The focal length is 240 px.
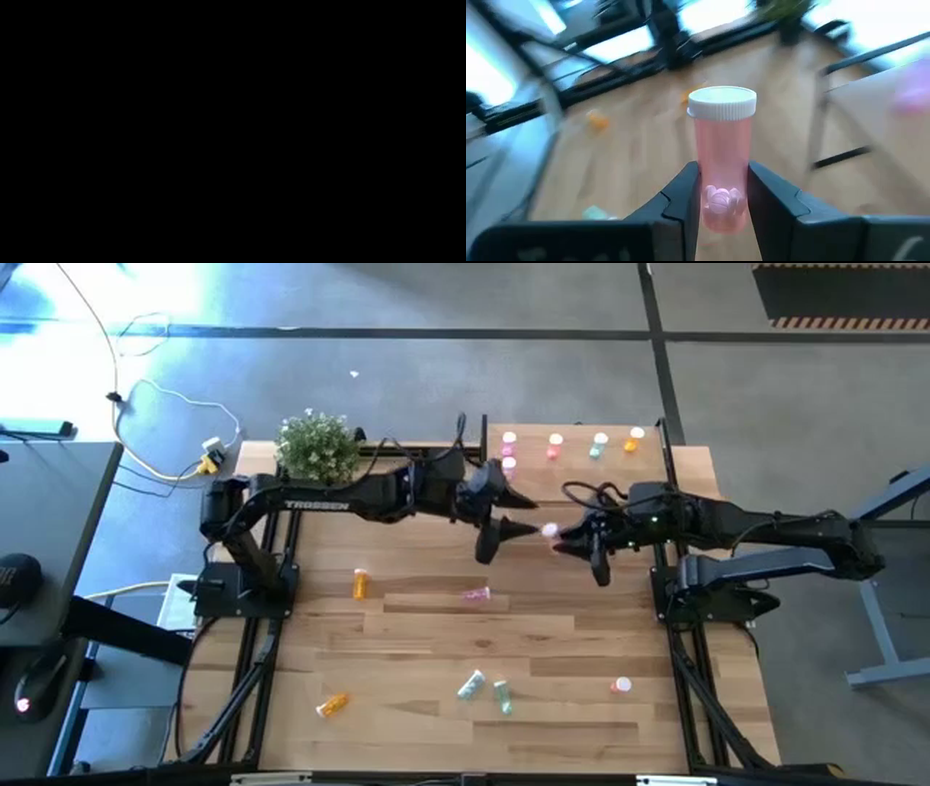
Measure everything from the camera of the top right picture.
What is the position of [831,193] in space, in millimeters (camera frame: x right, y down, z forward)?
(184, 89, 334)

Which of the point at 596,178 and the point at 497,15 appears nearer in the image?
the point at 596,178

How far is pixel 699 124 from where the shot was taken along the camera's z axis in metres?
0.09

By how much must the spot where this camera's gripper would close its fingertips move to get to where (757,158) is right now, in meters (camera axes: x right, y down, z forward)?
(0.083, 0.029, 0.298)

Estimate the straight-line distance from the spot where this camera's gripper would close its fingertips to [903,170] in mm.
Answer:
165

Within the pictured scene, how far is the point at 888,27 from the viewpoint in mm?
554

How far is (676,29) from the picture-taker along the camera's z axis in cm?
62.9

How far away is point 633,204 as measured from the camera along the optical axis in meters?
0.41

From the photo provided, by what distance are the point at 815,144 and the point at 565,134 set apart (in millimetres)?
595

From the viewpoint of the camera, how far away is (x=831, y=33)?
572 millimetres

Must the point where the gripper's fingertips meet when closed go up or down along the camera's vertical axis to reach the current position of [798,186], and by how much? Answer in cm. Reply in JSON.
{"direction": "down", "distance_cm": 6.5}

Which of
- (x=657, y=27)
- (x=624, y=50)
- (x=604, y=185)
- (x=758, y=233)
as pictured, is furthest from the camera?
(x=624, y=50)

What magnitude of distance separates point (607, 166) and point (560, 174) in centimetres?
11.9

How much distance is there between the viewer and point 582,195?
453 mm

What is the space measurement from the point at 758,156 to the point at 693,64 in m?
0.38

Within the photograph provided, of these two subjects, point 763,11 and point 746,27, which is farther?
point 746,27

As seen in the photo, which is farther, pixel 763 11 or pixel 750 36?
pixel 750 36

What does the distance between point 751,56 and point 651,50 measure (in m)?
0.36

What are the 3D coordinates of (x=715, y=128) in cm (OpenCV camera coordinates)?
(0.4, -0.1, 8.9)

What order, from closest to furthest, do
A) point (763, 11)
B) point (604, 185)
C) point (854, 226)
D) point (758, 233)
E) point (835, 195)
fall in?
point (854, 226), point (758, 233), point (835, 195), point (604, 185), point (763, 11)

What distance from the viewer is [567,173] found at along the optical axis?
50.9 cm

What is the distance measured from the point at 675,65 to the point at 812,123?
41.3 cm

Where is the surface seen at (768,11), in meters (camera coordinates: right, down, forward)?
(0.138, -0.253, 0.495)

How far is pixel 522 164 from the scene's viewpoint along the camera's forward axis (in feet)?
1.89

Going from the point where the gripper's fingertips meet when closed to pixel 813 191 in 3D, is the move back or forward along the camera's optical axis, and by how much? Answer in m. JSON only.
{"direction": "forward", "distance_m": 0.234}

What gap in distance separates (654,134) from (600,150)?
130 millimetres

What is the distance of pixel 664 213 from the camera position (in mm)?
61
